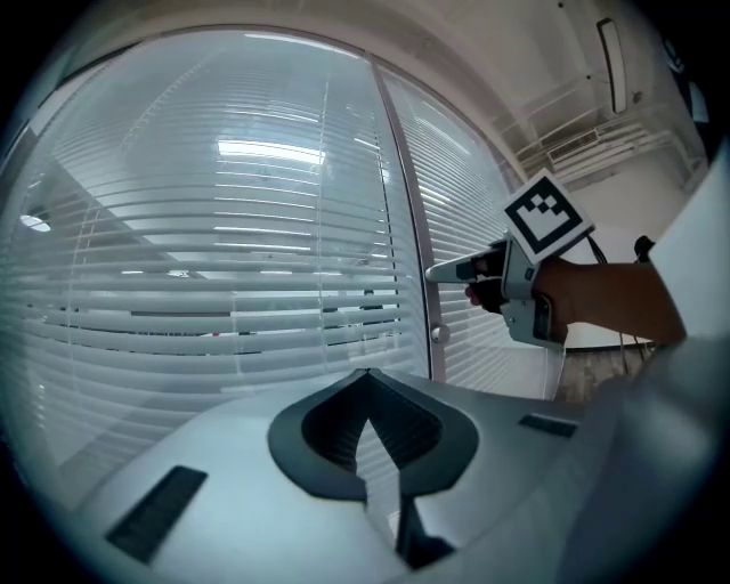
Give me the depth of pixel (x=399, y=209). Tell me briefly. From the lens, pixel (x=399, y=209) is about 28.5 cm away.
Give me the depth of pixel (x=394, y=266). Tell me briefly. From the lens, pixel (x=394, y=266) is about 26.5 cm away.
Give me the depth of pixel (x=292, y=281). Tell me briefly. From the lens, pixel (x=292, y=281) is about 19.7 cm away.
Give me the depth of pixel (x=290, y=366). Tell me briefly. From the lens, pixel (x=290, y=366) is about 18.0 cm away.
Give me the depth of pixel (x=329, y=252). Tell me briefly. From the lens, pixel (x=329, y=252) is about 22.4 cm away.
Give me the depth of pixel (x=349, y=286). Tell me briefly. From the lens, pixel (x=349, y=286) is about 23.0 cm away.
